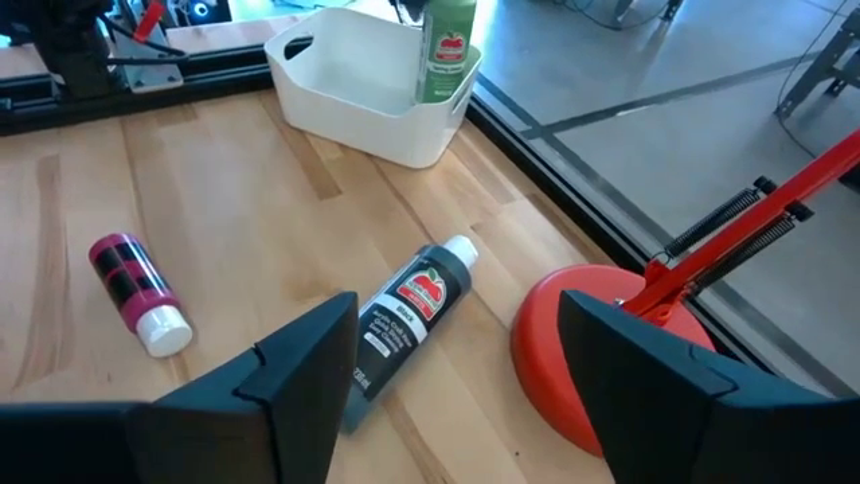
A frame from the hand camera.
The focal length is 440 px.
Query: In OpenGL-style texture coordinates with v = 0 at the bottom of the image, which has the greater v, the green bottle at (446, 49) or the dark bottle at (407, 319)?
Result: the green bottle
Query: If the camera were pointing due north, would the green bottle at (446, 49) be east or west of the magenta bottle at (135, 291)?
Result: east
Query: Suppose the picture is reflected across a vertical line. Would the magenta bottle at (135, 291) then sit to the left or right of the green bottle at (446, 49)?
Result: right
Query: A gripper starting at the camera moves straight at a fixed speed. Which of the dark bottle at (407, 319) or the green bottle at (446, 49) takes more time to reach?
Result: the green bottle
